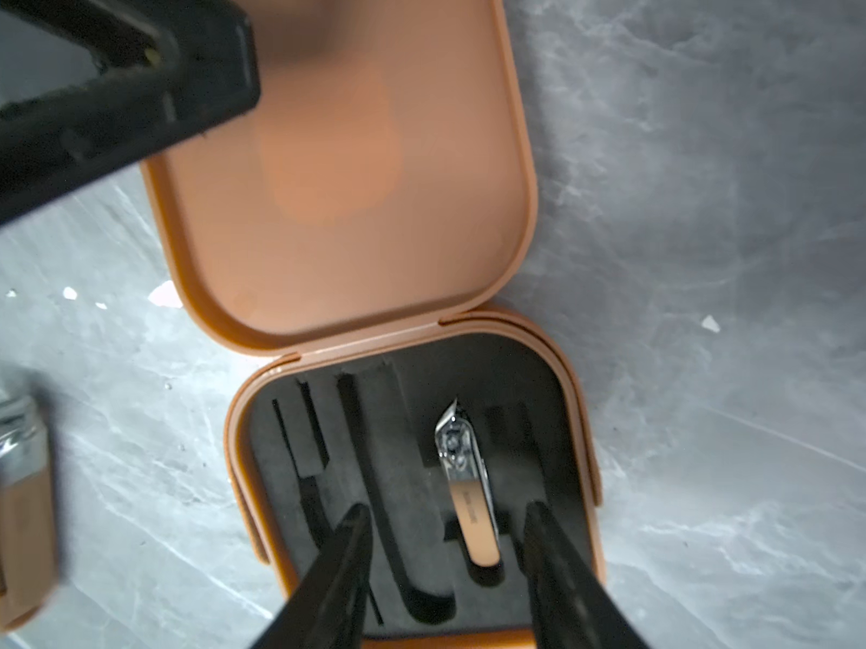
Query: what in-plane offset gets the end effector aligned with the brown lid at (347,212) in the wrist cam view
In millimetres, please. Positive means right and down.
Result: (-25, -67)
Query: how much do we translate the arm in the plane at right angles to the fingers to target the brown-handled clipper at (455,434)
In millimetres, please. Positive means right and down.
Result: (+7, -13)
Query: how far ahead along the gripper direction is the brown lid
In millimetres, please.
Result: 43
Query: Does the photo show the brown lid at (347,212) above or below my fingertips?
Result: above
